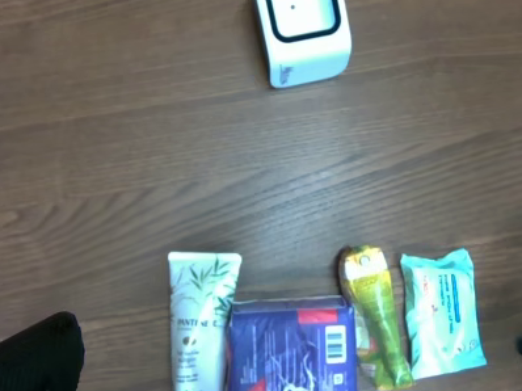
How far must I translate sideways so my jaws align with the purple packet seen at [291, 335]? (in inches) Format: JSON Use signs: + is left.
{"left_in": 0.2}

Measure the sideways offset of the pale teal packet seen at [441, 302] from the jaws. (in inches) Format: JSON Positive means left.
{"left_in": -5.8}

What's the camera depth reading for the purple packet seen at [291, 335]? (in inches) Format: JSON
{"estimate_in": 15.4}

